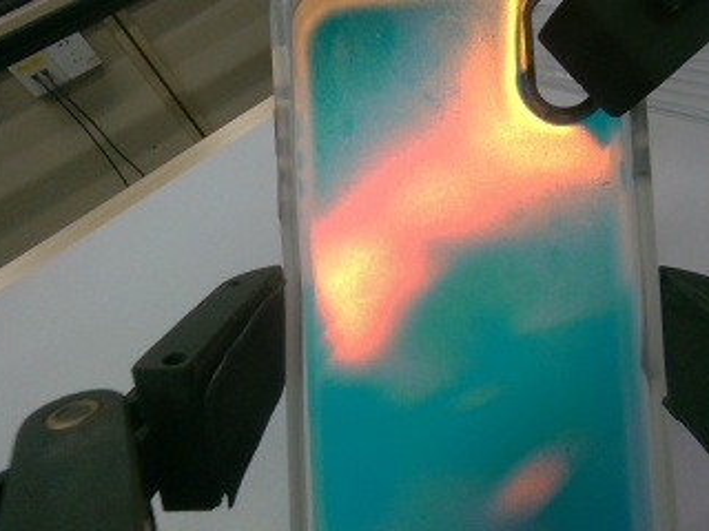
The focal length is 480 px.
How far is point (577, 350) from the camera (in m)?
0.080
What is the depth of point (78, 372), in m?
0.253
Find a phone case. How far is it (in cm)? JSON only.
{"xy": [468, 394], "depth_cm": 8.0}
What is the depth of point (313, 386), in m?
0.080
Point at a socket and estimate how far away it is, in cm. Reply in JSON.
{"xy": [67, 60], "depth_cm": 111.8}
